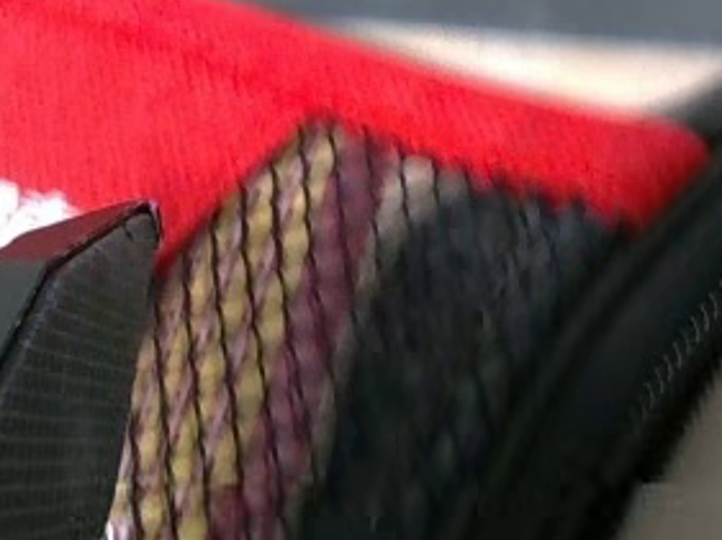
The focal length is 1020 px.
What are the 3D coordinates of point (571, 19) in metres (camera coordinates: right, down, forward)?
(0.026, -0.031, 0.121)

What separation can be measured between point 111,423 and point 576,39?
69 mm

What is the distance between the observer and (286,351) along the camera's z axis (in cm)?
11.1

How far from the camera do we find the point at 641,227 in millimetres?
103

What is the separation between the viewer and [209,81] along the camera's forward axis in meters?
0.127

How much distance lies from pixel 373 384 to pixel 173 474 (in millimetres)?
24

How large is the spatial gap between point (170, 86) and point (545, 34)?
48 mm

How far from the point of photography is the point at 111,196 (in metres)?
0.127

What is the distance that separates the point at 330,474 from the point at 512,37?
0.056 m

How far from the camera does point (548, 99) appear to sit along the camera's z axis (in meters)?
0.109

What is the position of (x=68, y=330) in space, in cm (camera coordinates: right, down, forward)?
(-2.2, 0.4, 7.9)

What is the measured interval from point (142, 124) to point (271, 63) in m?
0.019

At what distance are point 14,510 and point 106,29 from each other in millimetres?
83

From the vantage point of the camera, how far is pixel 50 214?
131 millimetres

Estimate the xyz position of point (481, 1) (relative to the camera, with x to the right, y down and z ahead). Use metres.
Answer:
(0.015, -0.034, 0.126)

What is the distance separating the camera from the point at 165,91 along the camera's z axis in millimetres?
129

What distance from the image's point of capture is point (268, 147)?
0.120 meters

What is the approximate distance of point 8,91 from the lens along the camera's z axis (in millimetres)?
139
